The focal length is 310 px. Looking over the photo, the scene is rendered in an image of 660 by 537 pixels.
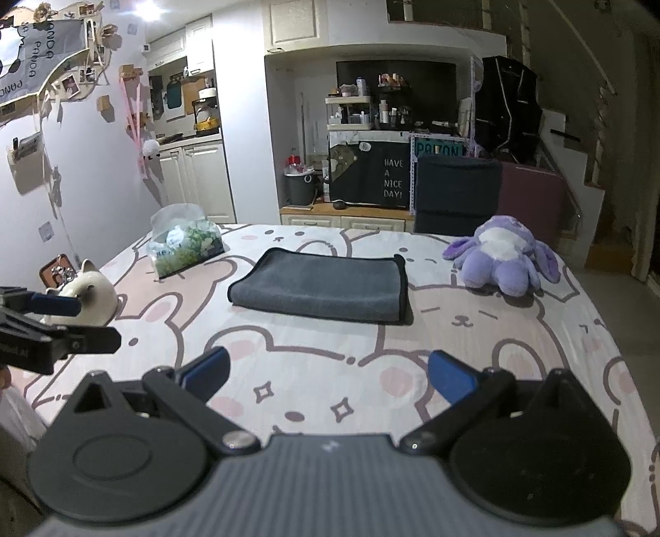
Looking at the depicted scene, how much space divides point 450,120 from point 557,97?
2.934ft

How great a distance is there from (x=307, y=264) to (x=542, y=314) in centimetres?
45.5

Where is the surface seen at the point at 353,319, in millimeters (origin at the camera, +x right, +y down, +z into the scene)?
(37, 59, 473)

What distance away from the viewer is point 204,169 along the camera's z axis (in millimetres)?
2349

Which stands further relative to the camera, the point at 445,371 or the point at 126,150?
the point at 126,150

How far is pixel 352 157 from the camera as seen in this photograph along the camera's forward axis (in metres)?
2.106

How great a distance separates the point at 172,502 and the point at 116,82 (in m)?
1.385

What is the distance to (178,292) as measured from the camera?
56.3 centimetres

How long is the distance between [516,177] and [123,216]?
6.781 ft

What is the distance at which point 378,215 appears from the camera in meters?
2.194

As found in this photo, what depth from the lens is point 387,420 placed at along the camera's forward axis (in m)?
0.319

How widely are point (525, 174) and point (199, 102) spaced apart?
2.523 metres

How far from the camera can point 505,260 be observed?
1.561 feet

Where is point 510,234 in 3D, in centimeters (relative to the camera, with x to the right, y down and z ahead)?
(35.3, -9.1, 52.3)

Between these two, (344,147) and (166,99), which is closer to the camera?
(344,147)

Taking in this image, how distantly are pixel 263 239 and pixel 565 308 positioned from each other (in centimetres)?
68.6

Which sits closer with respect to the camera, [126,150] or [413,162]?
[126,150]

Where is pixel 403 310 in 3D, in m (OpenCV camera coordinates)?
(0.109, 0.043, 0.445)

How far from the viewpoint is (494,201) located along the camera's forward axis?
1.166m

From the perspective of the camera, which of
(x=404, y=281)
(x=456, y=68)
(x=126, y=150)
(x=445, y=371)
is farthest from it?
(x=456, y=68)

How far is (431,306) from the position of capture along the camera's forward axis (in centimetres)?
48.6

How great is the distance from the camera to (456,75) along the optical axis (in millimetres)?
1813

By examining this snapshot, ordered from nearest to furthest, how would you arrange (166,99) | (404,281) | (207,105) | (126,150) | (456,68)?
(404,281), (126,150), (456,68), (207,105), (166,99)
